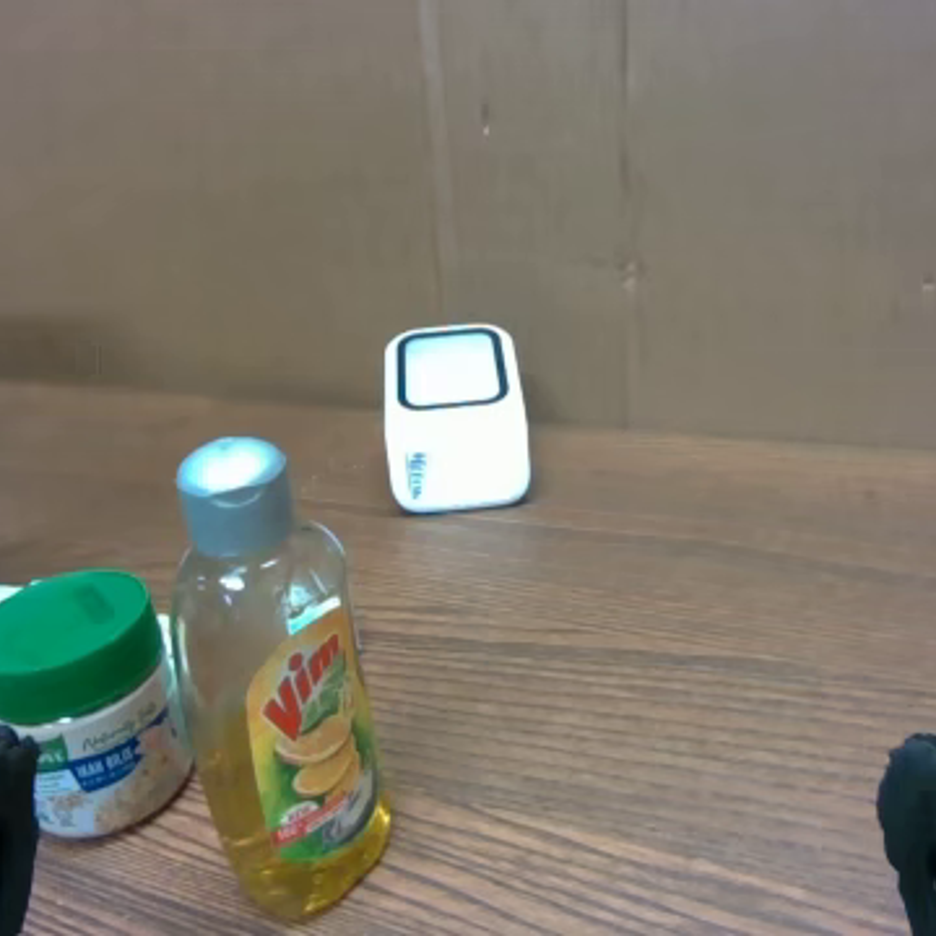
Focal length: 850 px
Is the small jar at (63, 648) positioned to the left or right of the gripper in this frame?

left

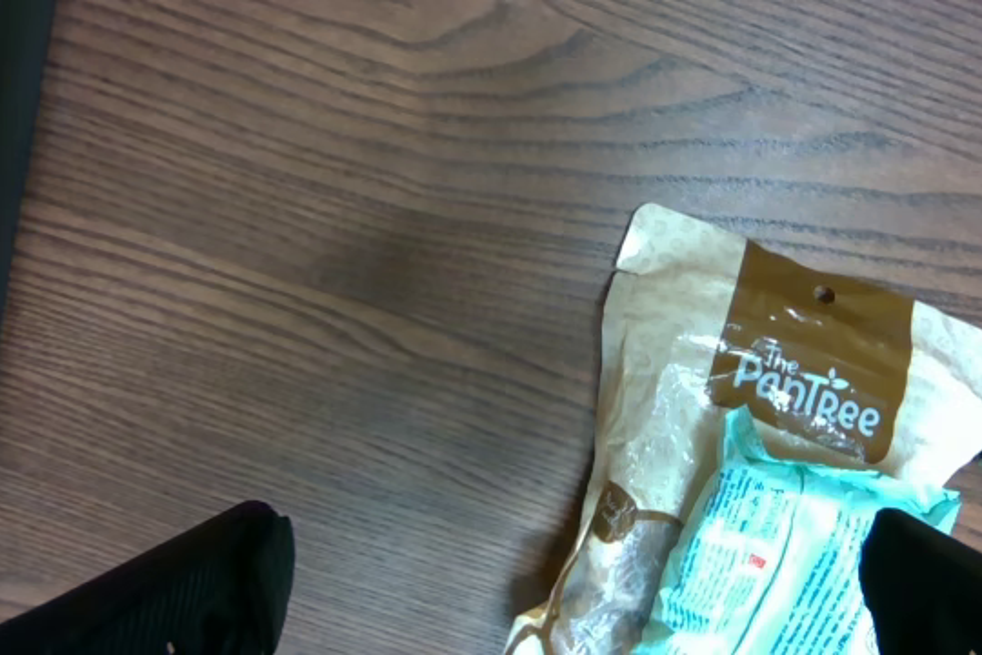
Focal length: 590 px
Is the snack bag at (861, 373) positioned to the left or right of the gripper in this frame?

right

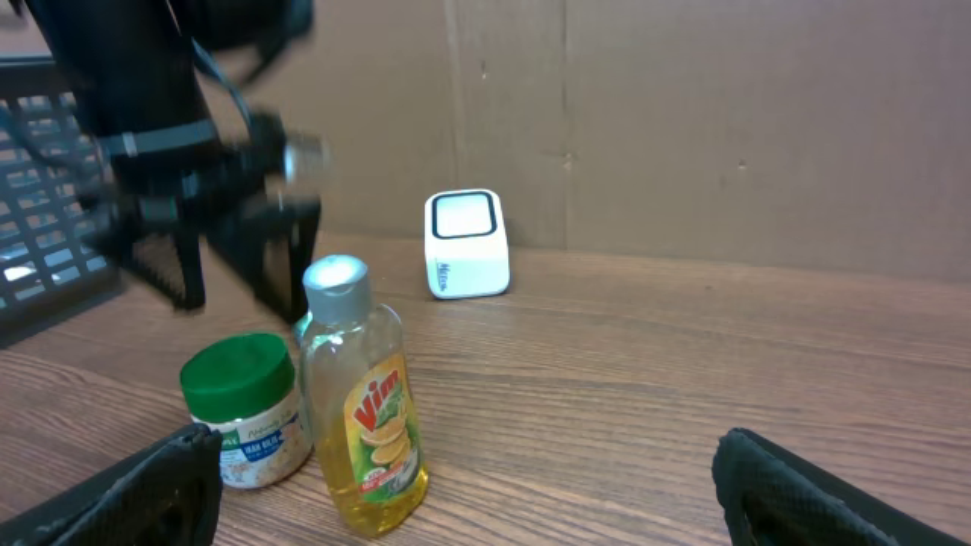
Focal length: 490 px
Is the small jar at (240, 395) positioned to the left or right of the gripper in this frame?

left

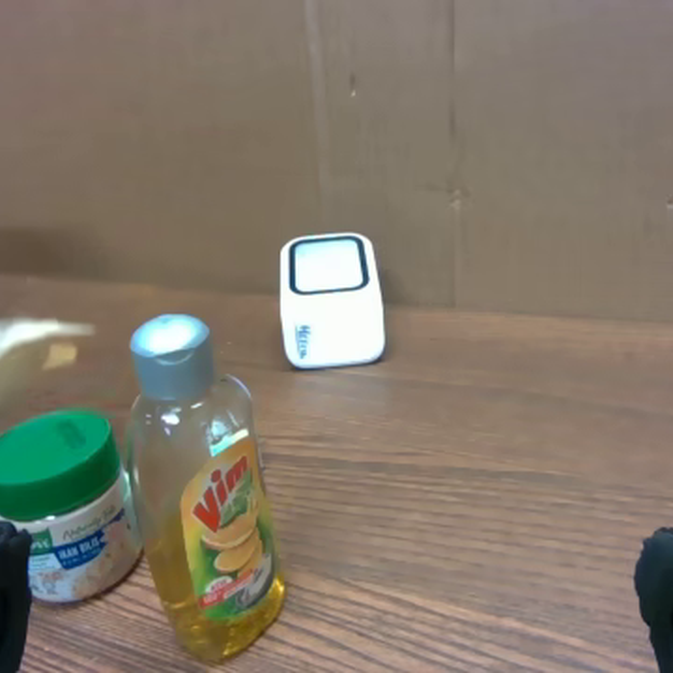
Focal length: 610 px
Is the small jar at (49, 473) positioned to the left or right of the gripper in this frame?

left

